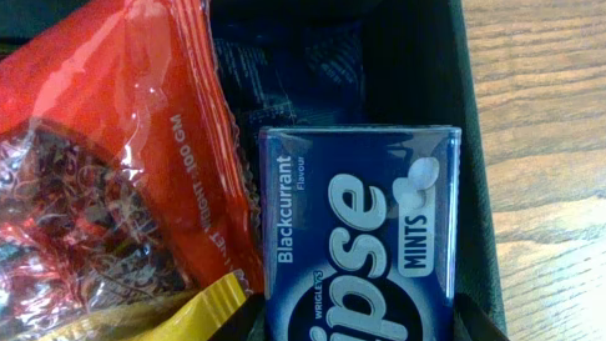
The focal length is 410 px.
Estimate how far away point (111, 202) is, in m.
0.080
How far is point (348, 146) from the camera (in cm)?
7.0
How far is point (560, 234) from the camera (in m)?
0.204
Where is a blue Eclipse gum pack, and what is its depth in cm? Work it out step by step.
Pixel: (359, 182)
Endpoints: (266, 262), (454, 261)
Size in the image = √((454 - 266)² + (262 - 261)²) = 188 px
Physical size ≈ 3.4 cm
Depth = focal length × physical size / size in the image = 410 × 3.4 / 188 = 7.4 cm
